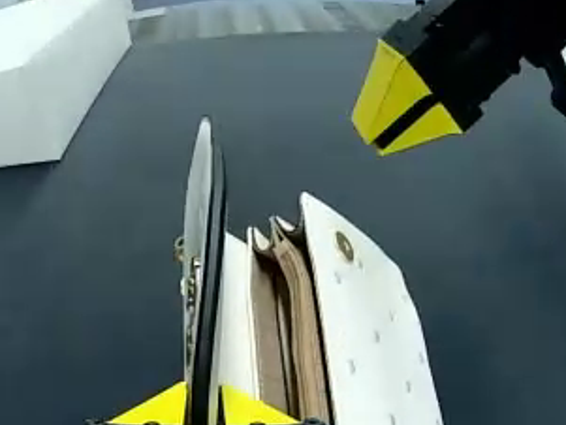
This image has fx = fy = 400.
Prompt: What depth would a depth sensor at the camera report for the surface at x=42, y=318?
Response: 30.1 cm

Prompt: How far from the surface at x=249, y=166 is the surface at x=416, y=185?
Response: 18.9 cm

Prompt: Camera-to-surface at x=416, y=185 range?
Response: 43.0 cm

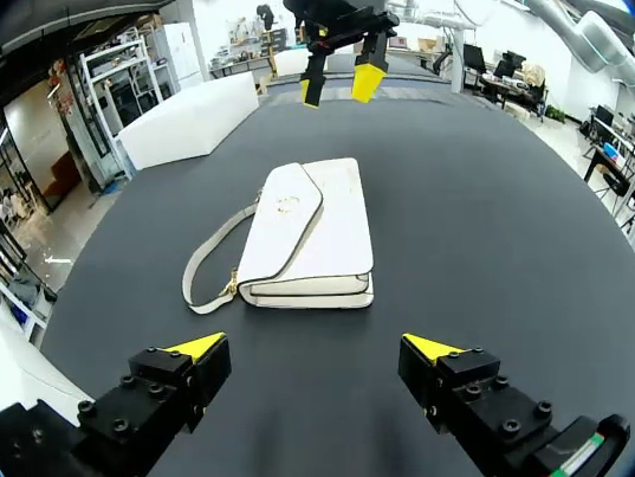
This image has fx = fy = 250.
Prompt: What depth would a depth sensor at the camera report for the surface at x=387, y=96?
Response: 79.4 cm

Prompt: How far from the surface at x=177, y=268 is the surface at x=290, y=166?
Response: 22.4 cm

Prompt: Camera-to-surface at x=306, y=252 range?
Response: 24.2 cm

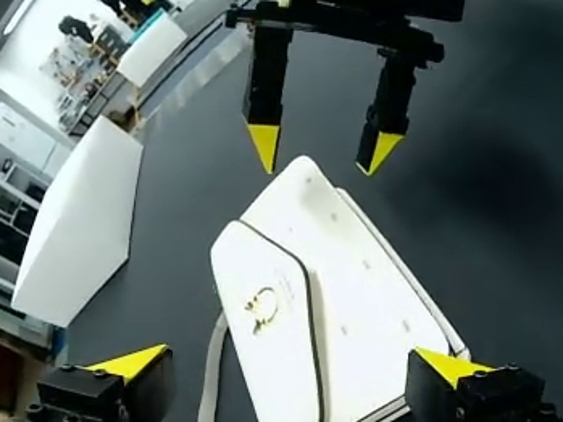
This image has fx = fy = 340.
Prompt: What depth would a depth sensor at the camera report for the surface at x=326, y=276?
Response: 21.3 cm

Prompt: How far from the surface at x=513, y=113 is the surface at x=31, y=44?
Response: 587.3 cm

Prompt: Camera-to-surface at x=515, y=330 range?
Response: 16.7 cm

